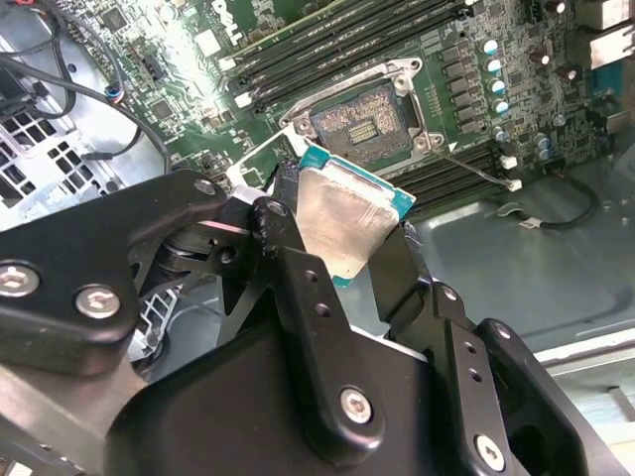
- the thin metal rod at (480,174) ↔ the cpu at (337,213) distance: 18.9 cm.
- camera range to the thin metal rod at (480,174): 29.2 cm.
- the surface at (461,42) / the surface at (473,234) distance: 13.3 cm.
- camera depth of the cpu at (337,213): 14.7 cm.
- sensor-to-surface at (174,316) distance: 37.4 cm.
